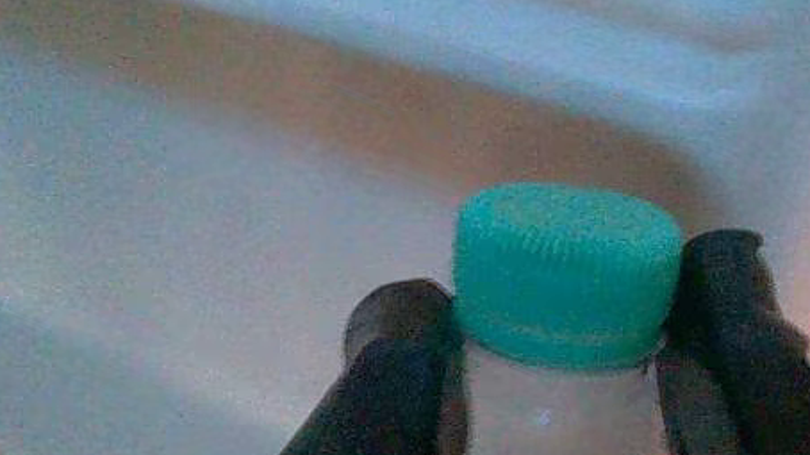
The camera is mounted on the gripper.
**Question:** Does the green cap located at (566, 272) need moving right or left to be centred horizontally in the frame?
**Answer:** left

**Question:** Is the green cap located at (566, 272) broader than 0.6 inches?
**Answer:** yes

